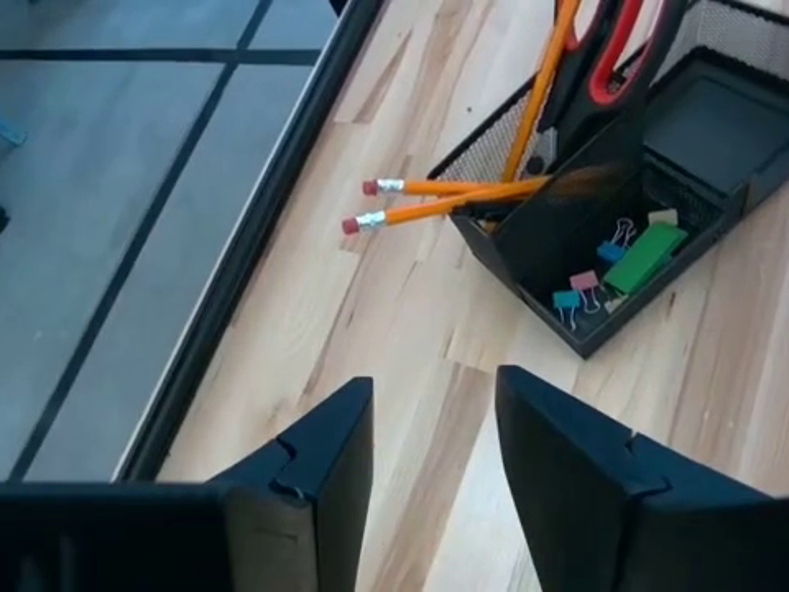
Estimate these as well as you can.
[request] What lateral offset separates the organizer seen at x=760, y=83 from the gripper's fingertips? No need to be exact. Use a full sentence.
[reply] Lining my fingers up with the organizer takes a sideways move of 22 centimeters right.
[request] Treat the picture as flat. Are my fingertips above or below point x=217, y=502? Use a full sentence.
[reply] In the picture, the fingertips are above point x=217, y=502.
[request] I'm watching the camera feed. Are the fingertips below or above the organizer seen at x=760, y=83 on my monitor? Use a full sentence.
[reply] The fingertips appear below the organizer seen at x=760, y=83 in the image.
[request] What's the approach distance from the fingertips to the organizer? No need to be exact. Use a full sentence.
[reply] Moving straight along its axis, the tool tip reaches the level of the organizer after 26 centimeters.
